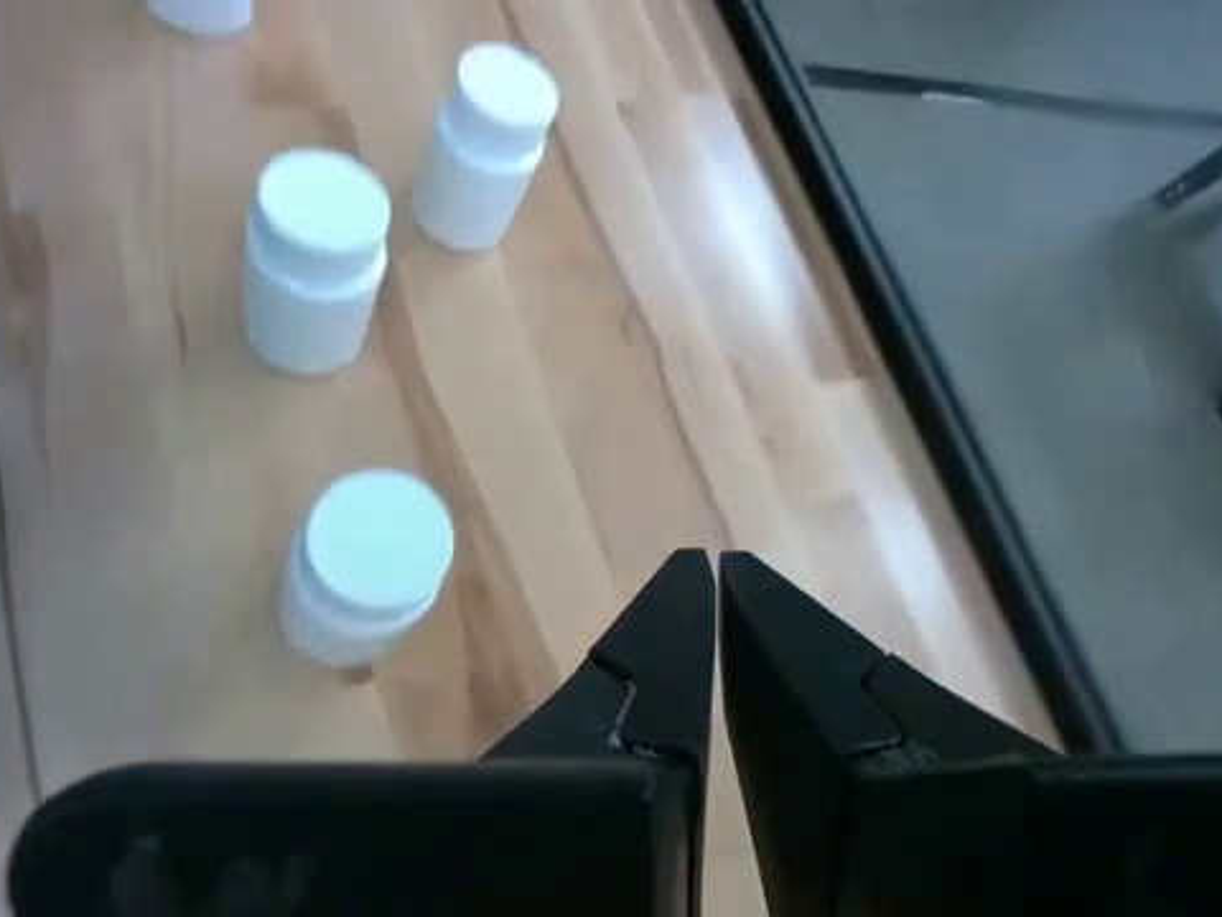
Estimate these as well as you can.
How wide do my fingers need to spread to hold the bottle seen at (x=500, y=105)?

Close to 1.4 inches.

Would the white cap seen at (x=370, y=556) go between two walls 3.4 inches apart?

yep

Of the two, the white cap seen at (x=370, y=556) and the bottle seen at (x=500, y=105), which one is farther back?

Probably the bottle.

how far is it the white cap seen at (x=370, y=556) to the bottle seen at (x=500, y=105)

~6.4 inches

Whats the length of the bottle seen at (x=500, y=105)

Probably 3.1 inches.

